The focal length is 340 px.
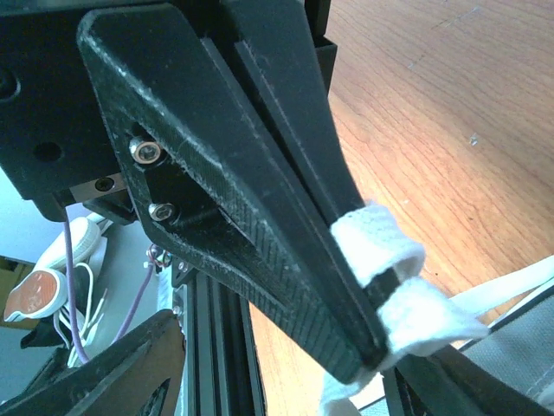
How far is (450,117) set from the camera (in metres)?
0.206

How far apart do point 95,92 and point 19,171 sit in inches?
1.26

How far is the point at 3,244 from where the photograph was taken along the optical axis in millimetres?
689

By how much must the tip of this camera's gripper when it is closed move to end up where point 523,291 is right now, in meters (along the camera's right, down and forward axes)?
(0.104, 0.002, 0.048)

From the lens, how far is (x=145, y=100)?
0.190 ft

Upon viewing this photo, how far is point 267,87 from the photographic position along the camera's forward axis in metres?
0.064

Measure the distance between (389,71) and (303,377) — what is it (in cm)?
23.1

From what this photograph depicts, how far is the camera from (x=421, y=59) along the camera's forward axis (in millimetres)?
243

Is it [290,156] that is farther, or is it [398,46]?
[398,46]

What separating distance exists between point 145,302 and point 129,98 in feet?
1.476

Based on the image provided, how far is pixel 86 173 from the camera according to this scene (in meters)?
0.092

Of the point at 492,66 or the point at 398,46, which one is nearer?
the point at 492,66

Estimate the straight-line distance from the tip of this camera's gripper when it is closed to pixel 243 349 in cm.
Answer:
19.6

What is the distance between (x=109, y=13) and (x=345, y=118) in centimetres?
24.1

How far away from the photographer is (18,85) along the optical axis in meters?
0.067

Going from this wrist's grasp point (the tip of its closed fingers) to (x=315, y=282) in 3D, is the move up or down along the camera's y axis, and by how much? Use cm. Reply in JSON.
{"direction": "up", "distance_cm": 2.2}

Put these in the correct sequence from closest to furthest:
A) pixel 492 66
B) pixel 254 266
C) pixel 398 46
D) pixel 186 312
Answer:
pixel 254 266
pixel 492 66
pixel 398 46
pixel 186 312

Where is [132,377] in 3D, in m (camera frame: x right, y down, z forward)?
(-0.027, 0.032, 0.064)

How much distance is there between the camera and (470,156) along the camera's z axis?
0.187 metres

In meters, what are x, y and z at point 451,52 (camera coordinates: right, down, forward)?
(0.117, -0.104, 0.225)

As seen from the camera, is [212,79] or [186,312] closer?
[212,79]

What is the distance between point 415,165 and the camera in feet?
0.698

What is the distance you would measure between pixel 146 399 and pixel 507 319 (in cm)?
14.1

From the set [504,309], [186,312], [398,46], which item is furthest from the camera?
[186,312]

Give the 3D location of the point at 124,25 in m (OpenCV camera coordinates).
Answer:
(-0.028, -0.033, 0.061)

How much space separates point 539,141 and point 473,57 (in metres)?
0.078

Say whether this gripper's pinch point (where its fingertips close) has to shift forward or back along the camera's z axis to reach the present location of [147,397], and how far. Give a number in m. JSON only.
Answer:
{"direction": "back", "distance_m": 0.020}
